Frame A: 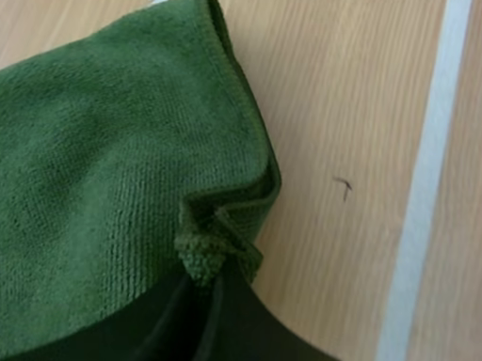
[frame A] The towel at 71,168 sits 18.4 cm from the camera.
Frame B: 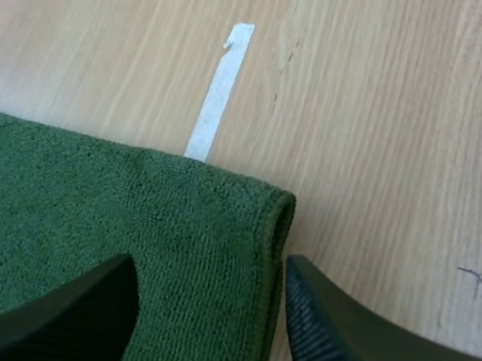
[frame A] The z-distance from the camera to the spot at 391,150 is 17.6 cm.
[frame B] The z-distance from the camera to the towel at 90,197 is 17.6 cm.
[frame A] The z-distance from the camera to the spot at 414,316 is 16.1 cm.
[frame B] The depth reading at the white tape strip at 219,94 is 18.7 cm.
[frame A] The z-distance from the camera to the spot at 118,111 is 18.4 cm.
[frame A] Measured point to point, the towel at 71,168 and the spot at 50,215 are 2.5 cm apart.
